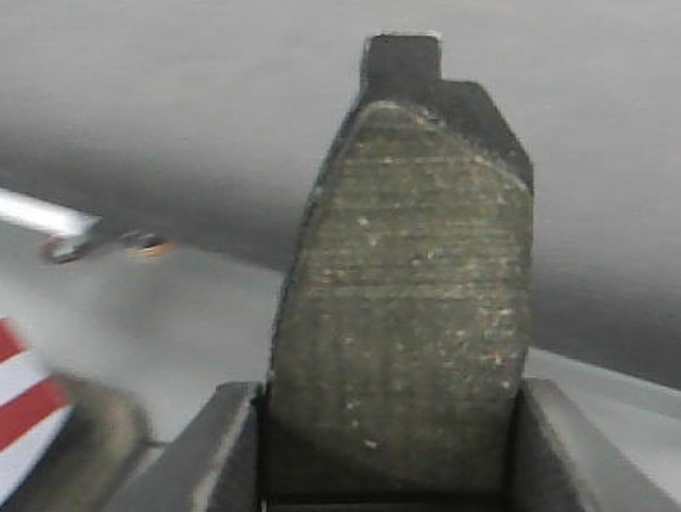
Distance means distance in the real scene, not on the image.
- distance the point at x=578, y=92 to the point at x=500, y=473: 47 cm
- the point at x=112, y=186 distance to camera: 57 cm
- true distance the point at x=671, y=443 to the point at x=112, y=186: 117 cm
- the point at x=573, y=147 depth (from camera): 53 cm
- the point at x=661, y=320 z distance from camera: 43 cm
- line length the point at x=148, y=80 to the point at x=661, y=320: 39 cm
- the point at x=148, y=80 distance to camera: 61 cm
- the point at x=578, y=92 z-depth: 57 cm
